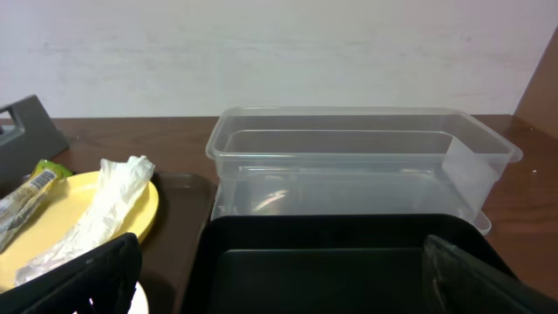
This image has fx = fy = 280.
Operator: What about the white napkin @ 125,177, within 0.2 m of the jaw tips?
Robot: No
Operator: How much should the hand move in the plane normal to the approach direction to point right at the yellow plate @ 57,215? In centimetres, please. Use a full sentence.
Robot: To line the gripper up with the yellow plate @ 57,215 in its own frame, it should move 26.9 cm to the left and 13.7 cm down.
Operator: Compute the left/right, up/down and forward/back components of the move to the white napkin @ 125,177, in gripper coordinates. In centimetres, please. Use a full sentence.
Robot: In the end effector's own frame, reaching the white napkin @ 125,177 takes a move of 19.2 cm to the left, 10.1 cm down and 23.7 cm forward.
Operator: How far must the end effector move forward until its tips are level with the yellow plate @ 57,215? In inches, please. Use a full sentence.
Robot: The yellow plate @ 57,215 lies ahead of the gripper tips, along the gripper axis, by 8.2 in.
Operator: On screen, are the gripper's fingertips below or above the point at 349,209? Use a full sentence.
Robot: In the frame, the gripper's fingertips are below the point at 349,209.
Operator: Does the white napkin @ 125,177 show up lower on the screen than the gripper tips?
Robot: No.
